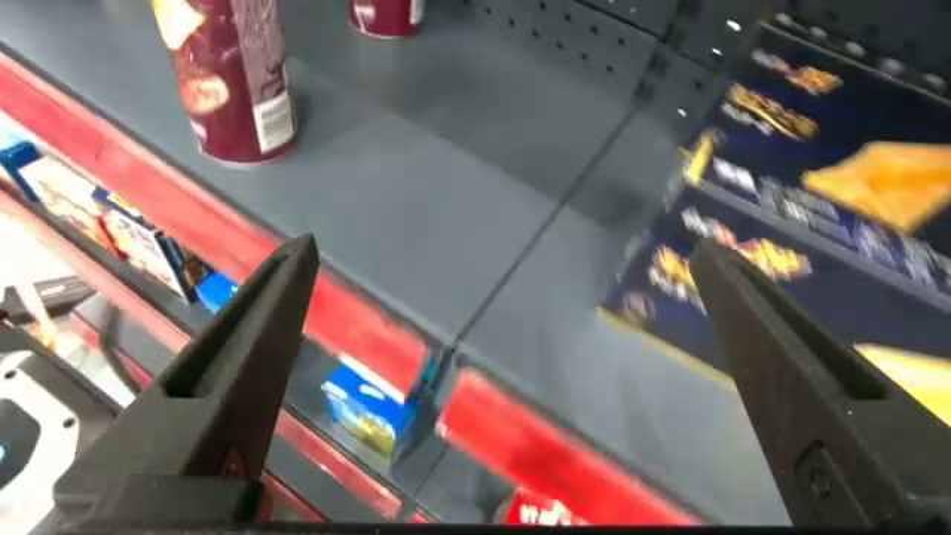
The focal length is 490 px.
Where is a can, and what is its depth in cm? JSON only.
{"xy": [223, 34], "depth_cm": 23.7}
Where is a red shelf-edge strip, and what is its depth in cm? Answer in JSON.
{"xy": [486, 424], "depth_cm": 25.1}
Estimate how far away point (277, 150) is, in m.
0.30
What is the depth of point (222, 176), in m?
0.29
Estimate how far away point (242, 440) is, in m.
0.08
